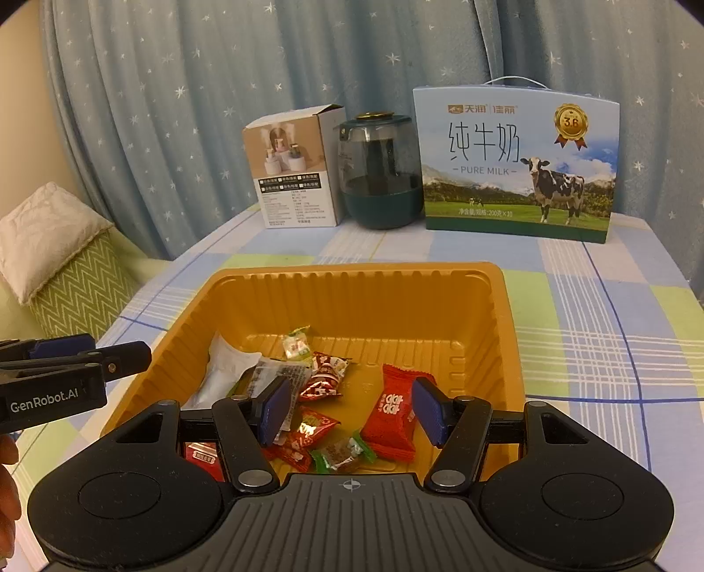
Input: Could you estimate how far the surface at (422, 197) is from the camera?
a) 95.9 cm b) 31.0 cm c) 45.1 cm d) 65.8 cm
Output: c
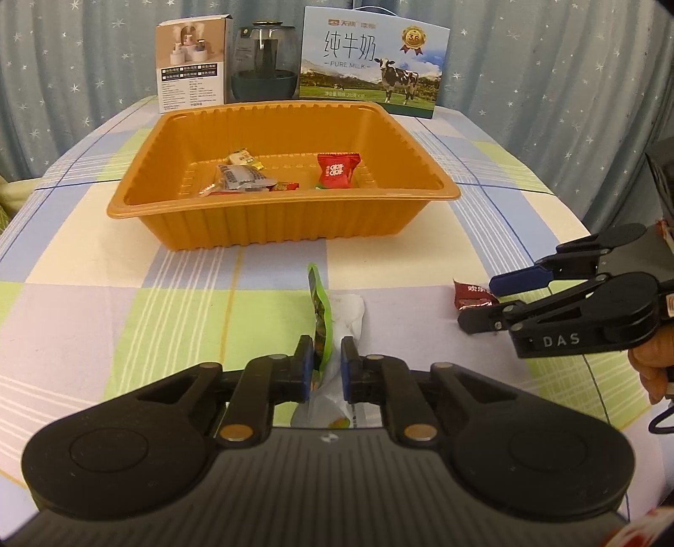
Input: Could you estimate how far the surface at (299, 27) is from the camera?
a) 44.4 cm b) 330.3 cm c) 86.6 cm d) 169.2 cm
Output: a
